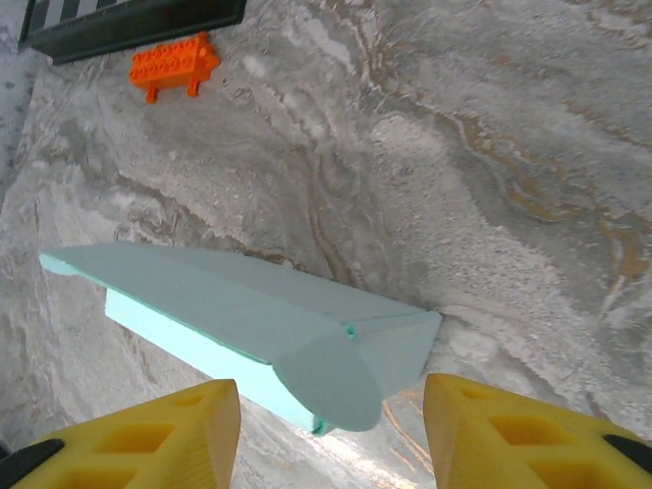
The extra depth of point [88, 98] over point [314, 222] is 7.8 in.
The z-distance from the camera to the box seen at [255, 326] is 5.1 in.
In this photo, of point [65, 373] and point [453, 53], the more distant one is point [65, 373].
Point [202, 134] sits 14.0 in from the camera.
The camera is separated from point [571, 278] by 7.6 in.
